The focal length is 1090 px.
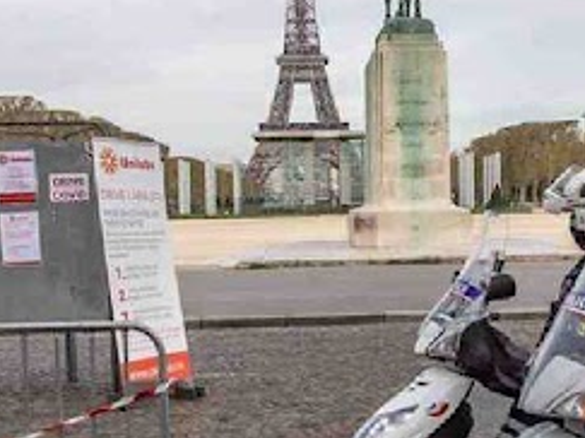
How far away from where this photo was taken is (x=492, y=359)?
419cm

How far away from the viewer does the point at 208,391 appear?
9039mm

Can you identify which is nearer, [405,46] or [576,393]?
[576,393]

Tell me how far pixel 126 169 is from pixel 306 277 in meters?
10.5

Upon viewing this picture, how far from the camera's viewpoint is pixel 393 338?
1156cm

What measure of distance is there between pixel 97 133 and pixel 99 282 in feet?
4.25

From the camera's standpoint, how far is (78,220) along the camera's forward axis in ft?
31.0

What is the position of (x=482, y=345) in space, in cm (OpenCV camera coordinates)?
(74, 49, 419)

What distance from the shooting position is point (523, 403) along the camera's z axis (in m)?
3.04

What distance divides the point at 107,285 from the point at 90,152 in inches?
42.7

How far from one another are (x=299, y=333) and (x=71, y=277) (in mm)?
3560

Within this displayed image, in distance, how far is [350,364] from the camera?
391 inches

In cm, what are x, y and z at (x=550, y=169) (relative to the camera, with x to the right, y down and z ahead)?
(1701, -328, 7057)

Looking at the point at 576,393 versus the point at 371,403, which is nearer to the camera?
the point at 576,393

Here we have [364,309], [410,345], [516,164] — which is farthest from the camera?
[516,164]

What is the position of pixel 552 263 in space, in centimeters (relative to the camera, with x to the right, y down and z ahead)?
(516, 88, 2117)

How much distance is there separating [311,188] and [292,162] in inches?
93.8

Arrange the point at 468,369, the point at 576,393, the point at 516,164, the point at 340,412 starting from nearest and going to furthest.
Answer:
1. the point at 576,393
2. the point at 468,369
3. the point at 340,412
4. the point at 516,164

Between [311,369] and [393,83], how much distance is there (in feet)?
52.8

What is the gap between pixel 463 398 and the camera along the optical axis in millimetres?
4335

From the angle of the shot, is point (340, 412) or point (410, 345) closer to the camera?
point (340, 412)

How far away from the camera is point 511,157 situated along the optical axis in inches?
2958

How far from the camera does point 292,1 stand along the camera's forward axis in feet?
262
